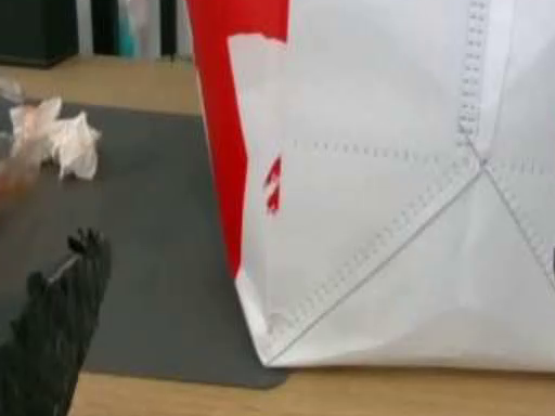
[request] Distance of the point at (486, 200) from the lens?
[reply] 268 millimetres.
[request] what is distance of the bag at pixel (460, 112) to the camera
[reply] 259 millimetres.
[request] As seen in the photo, which lies farther from the camera: the point at (260, 129) or the point at (199, 302)?
[reply] The point at (199, 302).
[request] The point at (356, 400) is how far from the point at (87, 185)?
[reply] 297 millimetres.
[request] How much farther into the scene does the point at (87, 185) lie than the point at (356, 400)?
[reply] 186 millimetres.
[request] What is the distance between the camera and the point at (361, 111)?
[reply] 261 millimetres.
[request] What's the camera's distance to the point at (15, 342)?
[reply] 85 millimetres.
